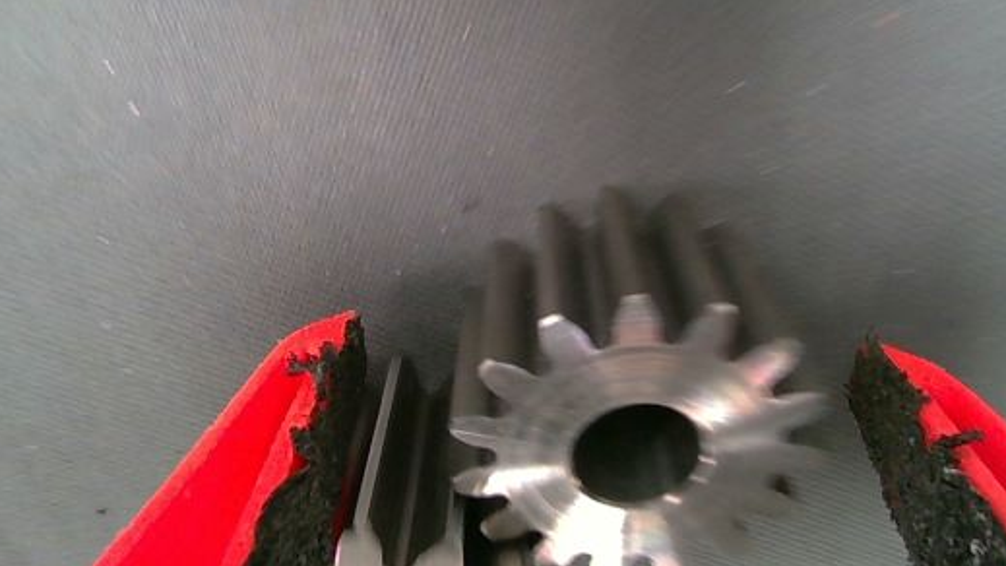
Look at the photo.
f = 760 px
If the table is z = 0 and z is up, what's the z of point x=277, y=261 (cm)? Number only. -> 0.0
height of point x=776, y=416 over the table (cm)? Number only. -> 2.7
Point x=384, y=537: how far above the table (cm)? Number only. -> 3.3
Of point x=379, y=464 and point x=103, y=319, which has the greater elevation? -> point x=379, y=464
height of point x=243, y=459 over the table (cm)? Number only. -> 3.1
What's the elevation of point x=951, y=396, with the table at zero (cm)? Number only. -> 2.6
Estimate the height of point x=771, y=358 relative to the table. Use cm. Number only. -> 2.7
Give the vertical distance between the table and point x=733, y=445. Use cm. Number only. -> 2.7
